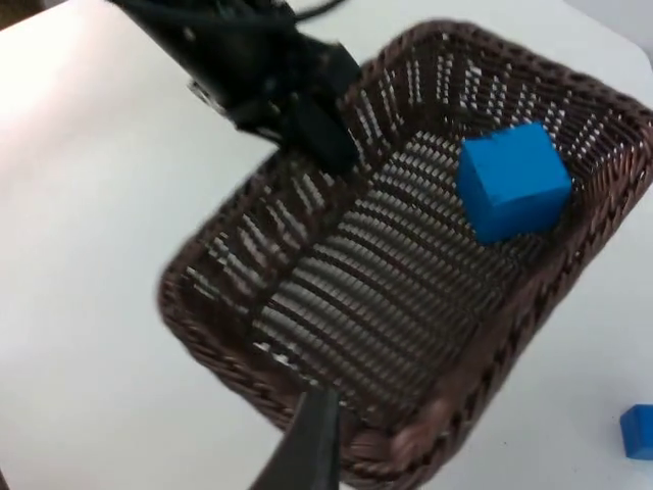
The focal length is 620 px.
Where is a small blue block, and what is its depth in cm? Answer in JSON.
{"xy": [638, 430], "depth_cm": 41.0}
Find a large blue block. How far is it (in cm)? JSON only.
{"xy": [512, 183], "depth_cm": 43.1}
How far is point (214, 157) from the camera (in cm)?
58.3
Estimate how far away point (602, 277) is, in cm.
50.1
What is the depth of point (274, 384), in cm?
34.7
